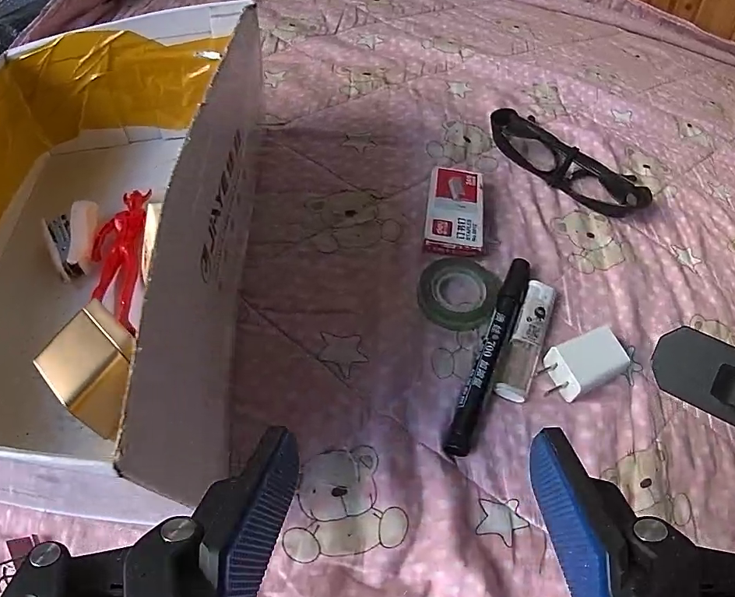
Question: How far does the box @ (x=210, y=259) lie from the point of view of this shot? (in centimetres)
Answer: 21.9

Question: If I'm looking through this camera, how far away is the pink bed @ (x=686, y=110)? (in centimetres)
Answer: 45.2

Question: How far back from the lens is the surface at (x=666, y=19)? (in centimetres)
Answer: 55.8

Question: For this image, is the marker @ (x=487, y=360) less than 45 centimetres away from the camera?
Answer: yes

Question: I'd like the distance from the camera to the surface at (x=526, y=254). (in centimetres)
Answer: 31.3

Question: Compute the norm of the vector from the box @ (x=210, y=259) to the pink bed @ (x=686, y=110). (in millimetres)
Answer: 554

